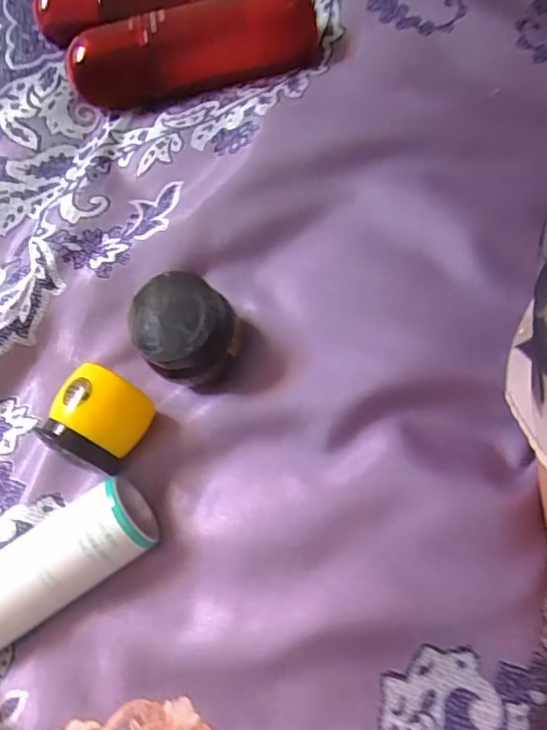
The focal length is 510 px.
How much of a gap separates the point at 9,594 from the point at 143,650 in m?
0.07

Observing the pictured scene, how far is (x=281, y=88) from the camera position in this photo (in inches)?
13.41

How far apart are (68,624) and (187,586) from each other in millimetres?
61

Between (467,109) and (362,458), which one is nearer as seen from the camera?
(362,458)

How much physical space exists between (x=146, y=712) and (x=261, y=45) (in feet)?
1.24

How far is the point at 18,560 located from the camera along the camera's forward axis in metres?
0.24

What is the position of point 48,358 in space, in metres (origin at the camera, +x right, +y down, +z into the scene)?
(-0.132, -0.004, 0.298)

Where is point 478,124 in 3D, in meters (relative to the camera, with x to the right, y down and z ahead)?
(0.129, -0.151, 0.320)

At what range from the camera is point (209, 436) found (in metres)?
0.27

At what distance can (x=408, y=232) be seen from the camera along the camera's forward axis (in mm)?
300

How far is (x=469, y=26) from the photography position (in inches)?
13.46

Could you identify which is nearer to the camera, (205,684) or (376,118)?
(205,684)

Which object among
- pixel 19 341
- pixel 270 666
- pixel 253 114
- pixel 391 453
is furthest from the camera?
pixel 253 114

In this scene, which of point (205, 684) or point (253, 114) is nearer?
point (205, 684)

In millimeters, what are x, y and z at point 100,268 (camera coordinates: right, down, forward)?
(-103, -57, 301)

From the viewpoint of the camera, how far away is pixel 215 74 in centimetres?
34.1

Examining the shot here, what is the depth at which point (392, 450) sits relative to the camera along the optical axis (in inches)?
10.04

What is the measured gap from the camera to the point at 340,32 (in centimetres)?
35.9

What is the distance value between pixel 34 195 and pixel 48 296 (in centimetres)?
8.1

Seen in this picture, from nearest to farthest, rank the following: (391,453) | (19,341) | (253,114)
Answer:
1. (391,453)
2. (19,341)
3. (253,114)

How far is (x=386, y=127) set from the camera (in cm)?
31.7

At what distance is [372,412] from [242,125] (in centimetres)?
20.2

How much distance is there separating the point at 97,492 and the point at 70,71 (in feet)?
0.92
